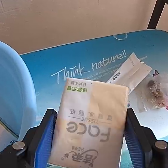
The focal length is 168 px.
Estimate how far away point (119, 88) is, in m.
0.115
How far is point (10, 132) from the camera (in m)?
0.186
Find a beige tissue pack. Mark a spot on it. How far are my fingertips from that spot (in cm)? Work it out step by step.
Where the fingertips would meet: pixel (89, 113), depth ≈ 13.1 cm
Beige tissue pack: pixel (91, 126), depth ≈ 10.2 cm
Forward = object depth - fingertip depth = 10.2 - 13.1 = -2.9 cm
Right of the fingertips ≈ 0.1 cm
Down from the fingertips ≈ 0.1 cm
Total distance = √(forward² + right² + down²) = √((-2.9)² + 0.1² + 0.1²) = 2.9 cm
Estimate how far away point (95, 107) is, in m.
0.108
